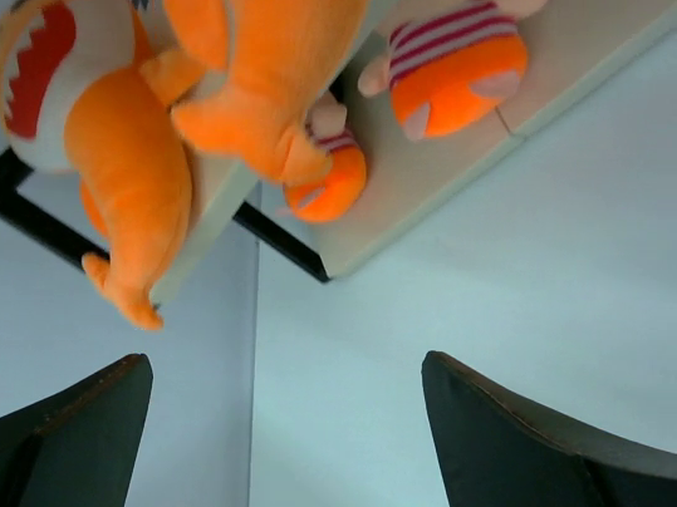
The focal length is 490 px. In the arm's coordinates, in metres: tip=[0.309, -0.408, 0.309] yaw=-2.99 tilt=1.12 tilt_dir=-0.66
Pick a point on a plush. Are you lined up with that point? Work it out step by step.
Plush: pixel (83, 93)
Where the gripper would land if lowered vertically: (655, 287)
Gap right in the image ≈ -0.173 m
Gap up in the image ≈ 0.112 m
Image right, in the arm's axes = (cos(yaw), sin(yaw)) = (cos(-2.99), sin(-2.99)) = (-0.989, -0.151)
Image up, in the arm's axes = (-sin(yaw), cos(yaw)) = (0.151, -0.989)
Move = gap right × image right + gap up × image up = -0.173 × (-0.989, -0.151) + 0.112 × (0.151, -0.989) = (0.188, -0.085) m
New position = tip + move = (0.309, -0.408) + (0.188, -0.085) = (0.497, -0.493) m
Distance to move = √(0.188² + (-0.085)²) = 0.206 m
Lined up (within 0.02 m)? 0.206 ≥ 0.02, so no
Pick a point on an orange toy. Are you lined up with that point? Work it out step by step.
Orange toy: pixel (290, 43)
Where the gripper would land if lowered vertically: (655, 287)
Gap right in the image ≈ -0.012 m
Gap up in the image ≈ 0.097 m
Image right, in the arm's axes = (cos(yaw), sin(yaw)) = (cos(-2.99), sin(-2.99)) = (-0.989, -0.151)
Image up, in the arm's axes = (-sin(yaw), cos(yaw)) = (0.151, -0.989)
Move = gap right × image right + gap up × image up = -0.012 × (-0.989, -0.151) + 0.097 × (0.151, -0.989) = (0.027, -0.094) m
New position = tip + move = (0.309, -0.408) + (0.027, -0.094) = (0.336, -0.502) m
Distance to move = √(0.027² + (-0.094)²) = 0.098 m
Lined up (within 0.02 m)? 0.098 ≥ 0.02, so no
